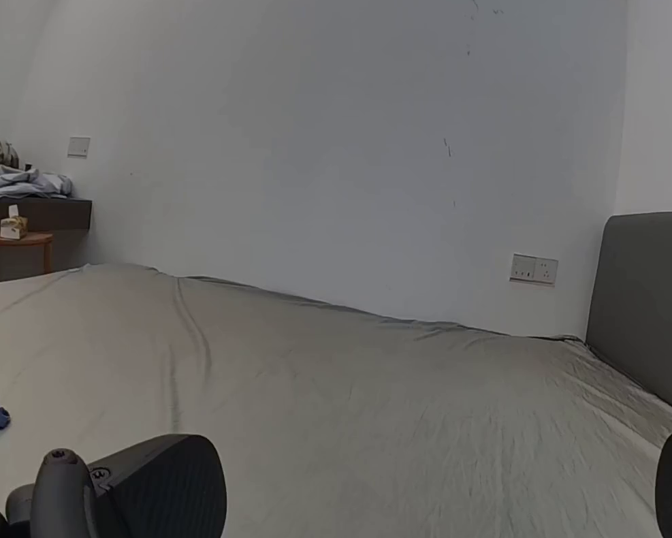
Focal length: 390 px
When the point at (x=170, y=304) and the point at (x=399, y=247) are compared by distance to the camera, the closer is the point at (x=170, y=304).
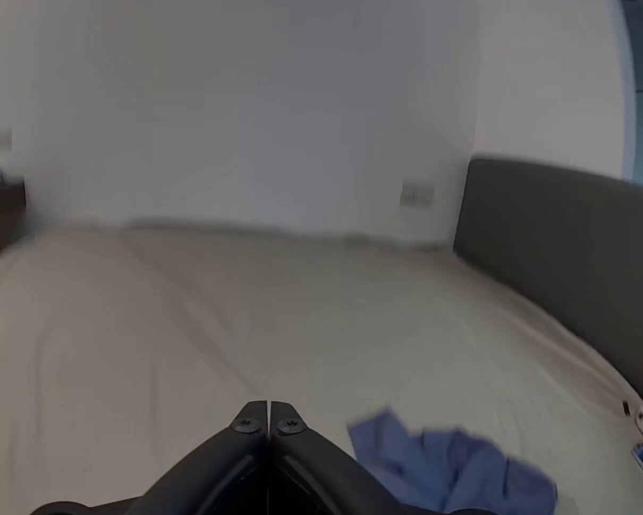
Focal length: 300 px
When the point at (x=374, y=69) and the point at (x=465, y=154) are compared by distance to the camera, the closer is the point at (x=374, y=69).
